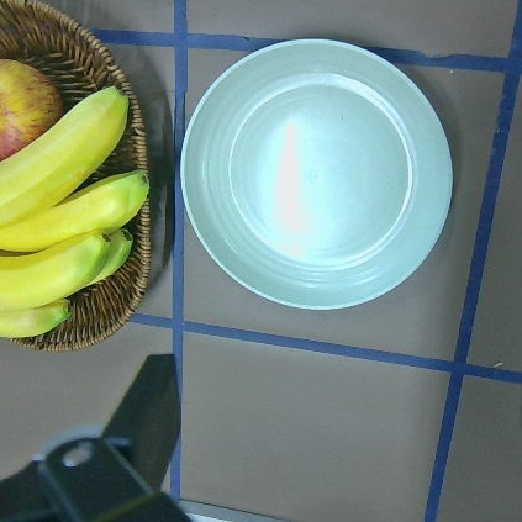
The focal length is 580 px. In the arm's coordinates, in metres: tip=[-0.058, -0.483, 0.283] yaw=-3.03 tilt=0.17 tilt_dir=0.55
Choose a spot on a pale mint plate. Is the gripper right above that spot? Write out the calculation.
Pale mint plate: pixel (316, 164)
Where the gripper would land: (388, 174)
Gap right in the image ≈ -0.054 m
Gap up in the image ≈ 0.006 m
Image right, in the arm's axes = (cos(yaw), sin(yaw)) = (cos(-3.03), sin(-3.03)) = (-0.994, -0.111)
Image up, in the arm's axes = (-sin(yaw), cos(yaw)) = (0.111, -0.994)
Move = gap right * image right + gap up * image up = -0.054 * (-0.994, -0.111) + 0.006 * (0.111, -0.994) = (0.054, 0.000) m
Target = tip + move = (-0.058, -0.483) + (0.054, 0.000) = (-0.004, -0.483) m
Distance to move = sqrt(0.054^2 + 0.000^2) = 0.054 m
Lined up (within 0.02 m)? 0.054 >= 0.02, so no
